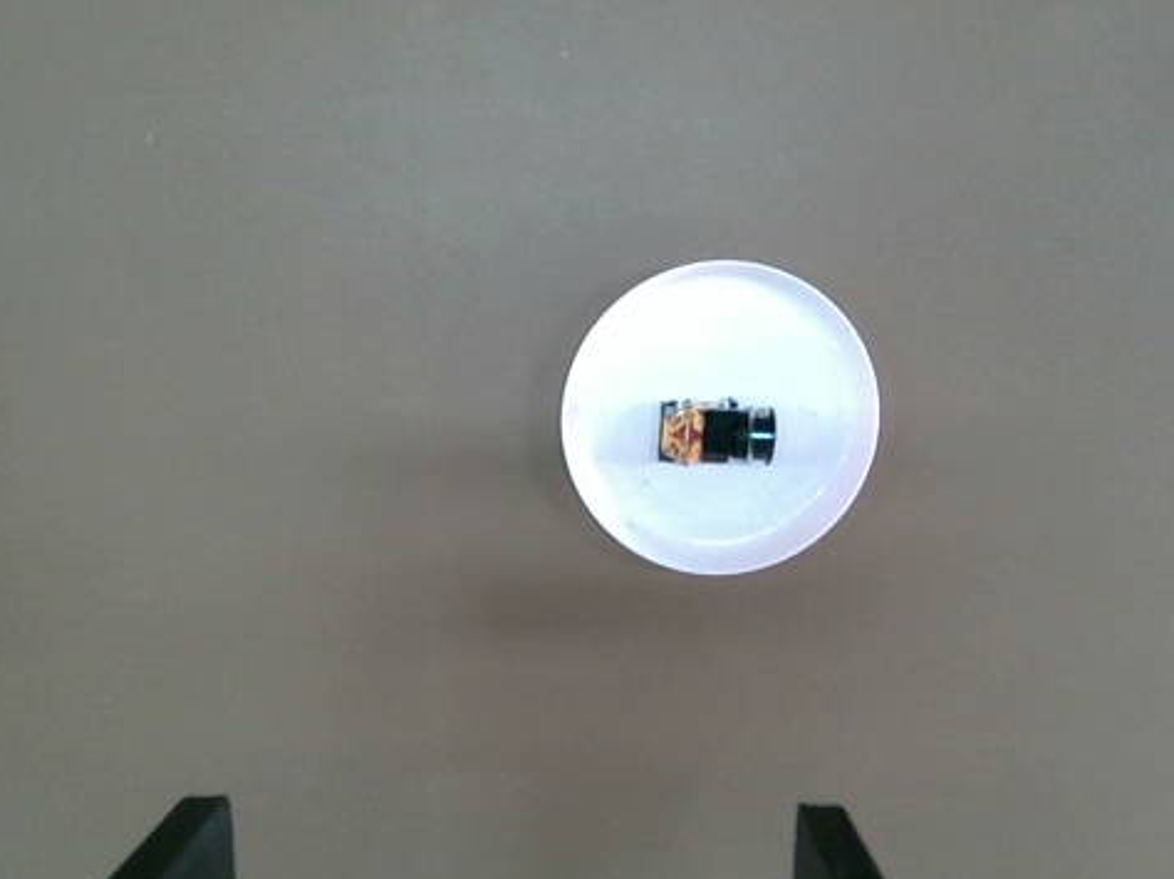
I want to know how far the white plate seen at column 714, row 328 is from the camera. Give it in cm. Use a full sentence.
Judging by eye, the white plate seen at column 714, row 328 is 56.6 cm from the camera.
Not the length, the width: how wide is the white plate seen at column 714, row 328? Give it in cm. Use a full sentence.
The real-world width of the white plate seen at column 714, row 328 is close to 18.4 cm.
